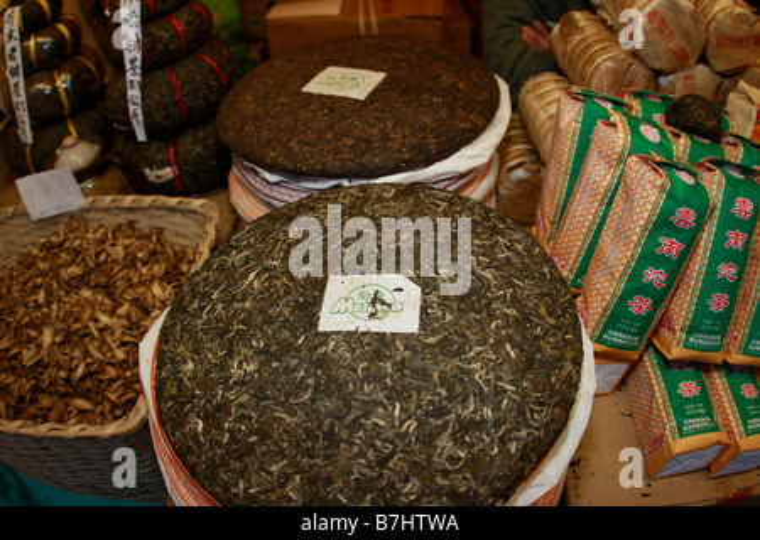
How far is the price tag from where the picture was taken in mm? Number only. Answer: 931
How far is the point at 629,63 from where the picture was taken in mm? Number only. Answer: 827
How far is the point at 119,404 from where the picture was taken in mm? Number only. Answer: 765
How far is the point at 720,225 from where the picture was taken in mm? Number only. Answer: 651
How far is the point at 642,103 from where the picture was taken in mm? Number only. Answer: 765
